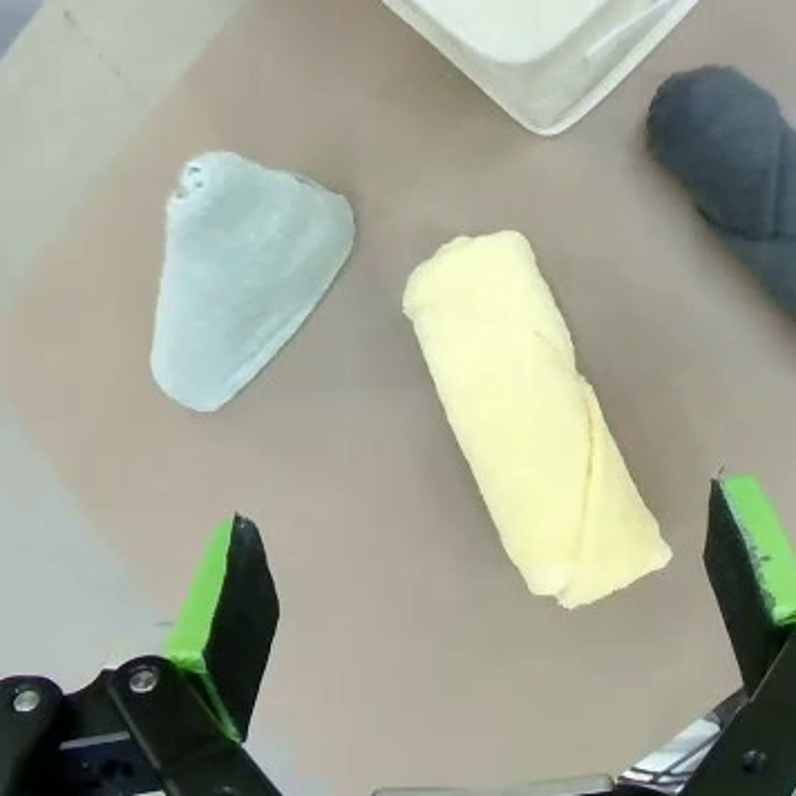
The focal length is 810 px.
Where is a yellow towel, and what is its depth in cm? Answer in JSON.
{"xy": [577, 533], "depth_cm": 43.5}
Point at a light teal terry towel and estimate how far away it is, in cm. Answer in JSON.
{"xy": [256, 238], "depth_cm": 40.5}
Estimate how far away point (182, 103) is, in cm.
59.1
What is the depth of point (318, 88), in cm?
55.9
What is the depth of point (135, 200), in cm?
60.3
